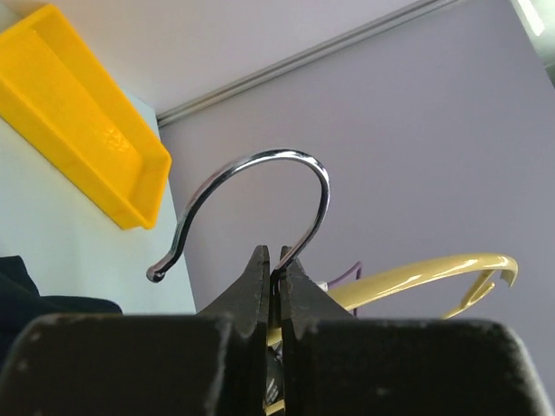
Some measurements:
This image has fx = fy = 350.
In this photo, of the spot at (4, 262) and the spot at (511, 152), the one closer to the camera is the spot at (4, 262).
From the look of it, the spot at (443, 116) is 83.2 centimetres from the camera.
The spot at (512, 180) sits 76.4 centimetres from the camera.
From the look of it, the spot at (163, 304) is 74.4 centimetres from the camera.
The distance from the camera to the spot at (491, 145) is 78.9 centimetres.
The scene depth at the spot at (416, 209) is 80.9 centimetres.
